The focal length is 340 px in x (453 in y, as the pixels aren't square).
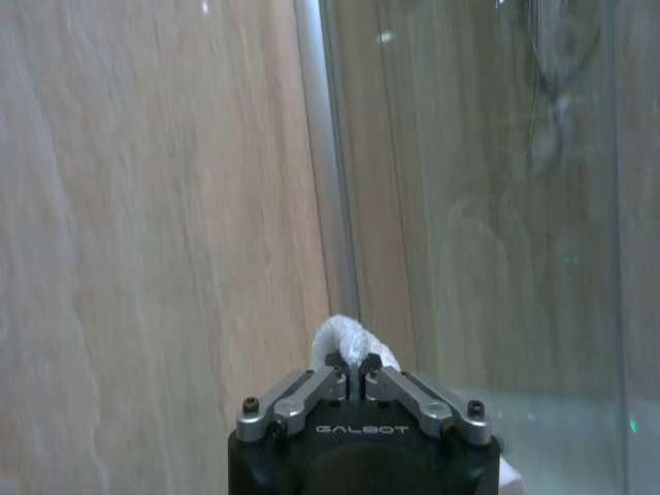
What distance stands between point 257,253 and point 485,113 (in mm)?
301

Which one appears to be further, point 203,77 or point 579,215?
point 579,215

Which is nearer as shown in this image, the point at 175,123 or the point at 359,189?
the point at 175,123

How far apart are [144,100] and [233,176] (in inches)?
3.82

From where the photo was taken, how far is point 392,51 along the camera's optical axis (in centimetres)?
46.9

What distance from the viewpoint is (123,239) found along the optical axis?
238mm

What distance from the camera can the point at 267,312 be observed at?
375 millimetres

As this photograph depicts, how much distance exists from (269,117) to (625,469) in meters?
0.535

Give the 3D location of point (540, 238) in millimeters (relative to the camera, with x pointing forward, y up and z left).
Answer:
(423, 11, -262)

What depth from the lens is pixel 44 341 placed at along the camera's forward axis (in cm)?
19.5

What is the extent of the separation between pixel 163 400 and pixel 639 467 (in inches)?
20.90

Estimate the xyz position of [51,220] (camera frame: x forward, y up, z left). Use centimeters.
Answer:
(20.1, 1.4, 17.1)

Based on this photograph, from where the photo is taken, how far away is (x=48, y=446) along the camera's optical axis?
19.4 cm

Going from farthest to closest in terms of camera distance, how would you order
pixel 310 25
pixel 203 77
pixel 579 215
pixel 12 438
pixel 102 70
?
1. pixel 310 25
2. pixel 579 215
3. pixel 203 77
4. pixel 102 70
5. pixel 12 438

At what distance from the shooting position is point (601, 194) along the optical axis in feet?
1.273

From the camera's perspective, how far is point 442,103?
0.426 meters

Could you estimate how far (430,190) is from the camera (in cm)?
45.3

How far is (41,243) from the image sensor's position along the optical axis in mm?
196

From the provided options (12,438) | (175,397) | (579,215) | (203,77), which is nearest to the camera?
(12,438)

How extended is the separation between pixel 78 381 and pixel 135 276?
0.199 feet

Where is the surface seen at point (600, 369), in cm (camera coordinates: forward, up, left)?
(40.6, -10.9, -32.5)

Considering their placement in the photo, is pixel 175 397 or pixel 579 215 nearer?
pixel 175 397

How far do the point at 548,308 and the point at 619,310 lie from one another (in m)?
0.072
